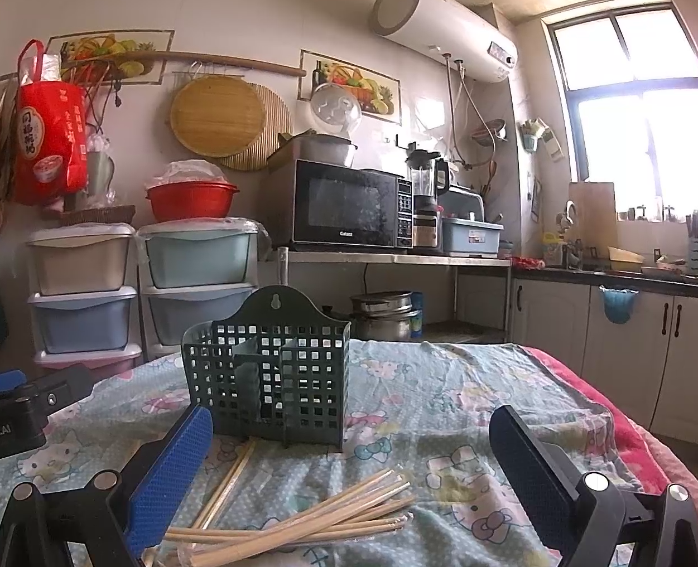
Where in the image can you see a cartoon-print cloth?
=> (438, 394)
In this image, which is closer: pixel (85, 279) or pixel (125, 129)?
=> Pixel (85, 279)
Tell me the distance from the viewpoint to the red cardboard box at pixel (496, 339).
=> No red cardboard box visible
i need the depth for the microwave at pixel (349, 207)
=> 1.072 m
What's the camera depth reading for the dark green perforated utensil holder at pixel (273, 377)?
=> 0.327 m
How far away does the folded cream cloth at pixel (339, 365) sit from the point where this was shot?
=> Not in view
